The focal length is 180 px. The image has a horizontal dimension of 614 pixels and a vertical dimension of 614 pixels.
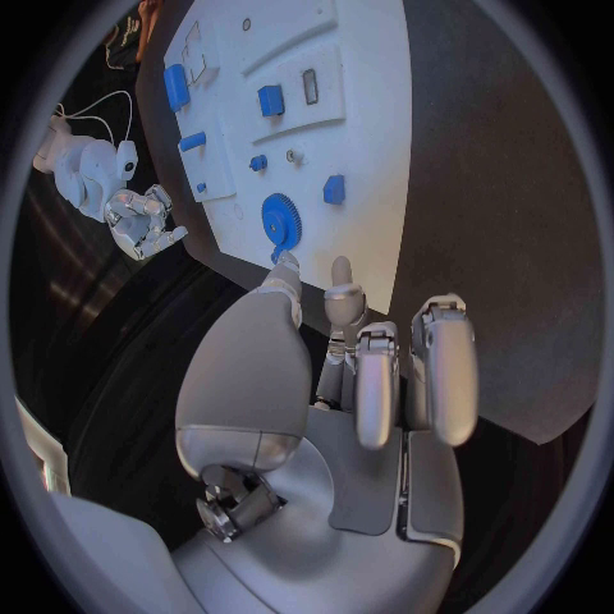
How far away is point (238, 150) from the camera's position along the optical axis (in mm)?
186

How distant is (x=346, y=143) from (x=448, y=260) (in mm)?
125

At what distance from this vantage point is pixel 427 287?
0.506 feet

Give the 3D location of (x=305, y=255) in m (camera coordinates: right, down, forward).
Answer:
(-0.006, -0.057, 0.233)

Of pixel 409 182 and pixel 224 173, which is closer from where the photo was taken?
pixel 409 182

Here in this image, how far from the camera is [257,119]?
14.1cm

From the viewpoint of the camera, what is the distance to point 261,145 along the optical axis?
0.167 m

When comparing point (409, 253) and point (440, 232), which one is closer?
point (440, 232)

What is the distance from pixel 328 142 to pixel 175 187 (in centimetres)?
48.0

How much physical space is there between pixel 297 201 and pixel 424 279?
6.12 inches

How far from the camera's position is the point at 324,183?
159mm

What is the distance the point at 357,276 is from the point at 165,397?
27.84 inches

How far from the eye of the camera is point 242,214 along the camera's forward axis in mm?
260

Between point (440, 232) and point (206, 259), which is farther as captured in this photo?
point (206, 259)

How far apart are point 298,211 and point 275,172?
0.159 ft

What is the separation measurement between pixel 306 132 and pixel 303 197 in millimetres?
59

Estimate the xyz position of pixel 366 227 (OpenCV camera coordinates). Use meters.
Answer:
(0.056, -0.064, 0.161)

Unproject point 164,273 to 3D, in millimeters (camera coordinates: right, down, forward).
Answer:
(-1075, -201, 1008)

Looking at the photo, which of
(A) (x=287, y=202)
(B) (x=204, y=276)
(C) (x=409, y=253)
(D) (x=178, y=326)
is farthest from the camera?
(B) (x=204, y=276)

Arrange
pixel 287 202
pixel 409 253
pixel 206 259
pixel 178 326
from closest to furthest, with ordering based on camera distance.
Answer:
pixel 409 253
pixel 287 202
pixel 206 259
pixel 178 326

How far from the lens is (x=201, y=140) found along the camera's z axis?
0.582 feet

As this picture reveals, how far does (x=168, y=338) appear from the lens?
641 millimetres

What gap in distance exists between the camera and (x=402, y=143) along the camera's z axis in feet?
0.328
